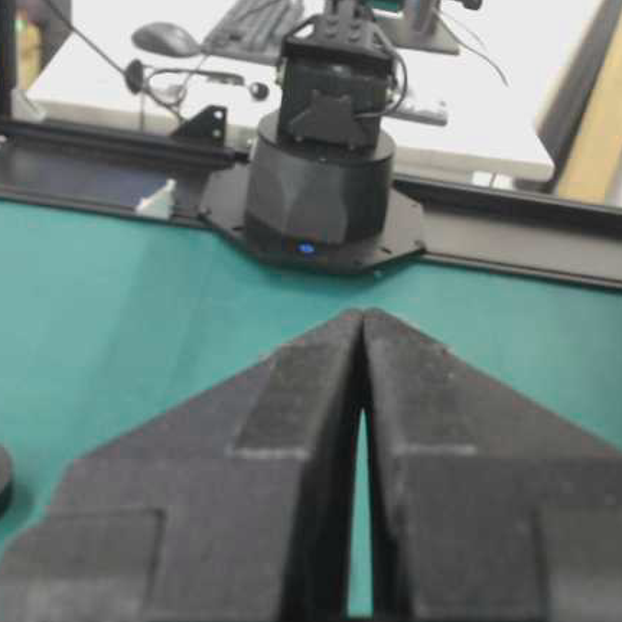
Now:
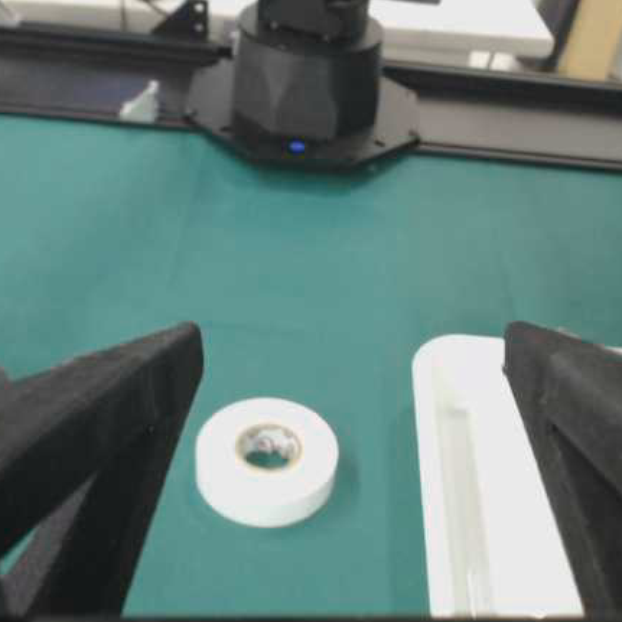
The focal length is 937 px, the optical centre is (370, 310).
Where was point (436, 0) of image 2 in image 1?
[443, 122]
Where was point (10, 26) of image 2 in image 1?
[35, 122]
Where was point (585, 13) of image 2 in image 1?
[582, 145]
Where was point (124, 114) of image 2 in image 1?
[140, 209]
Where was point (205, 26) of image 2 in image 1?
[223, 133]
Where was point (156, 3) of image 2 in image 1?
[175, 109]
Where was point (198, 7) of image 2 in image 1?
[217, 115]
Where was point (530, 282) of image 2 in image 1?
[530, 391]
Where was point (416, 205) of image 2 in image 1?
[419, 312]
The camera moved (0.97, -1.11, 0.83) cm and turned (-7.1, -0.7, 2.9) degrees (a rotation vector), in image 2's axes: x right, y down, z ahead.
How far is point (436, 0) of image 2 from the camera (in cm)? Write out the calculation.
Same point in image 1: (443, 122)
Lens distortion: small
With the camera's turn undone = (443, 122) rotated by (7.1, 0.7, -2.9) degrees = (444, -7)
Parallax in x = 444 - 436 = 8 px, too small to triangulate
Estimated depth: about 119.0 cm
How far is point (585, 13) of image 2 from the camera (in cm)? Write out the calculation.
Same point in image 1: (582, 145)
Lens distortion: small
With the camera's turn undone = (582, 145) rotated by (7.1, 0.7, -2.9) degrees = (589, 10)
Parallax in x = 589 - 585 = 4 px, too small to triangulate
Estimated depth: about 252.6 cm
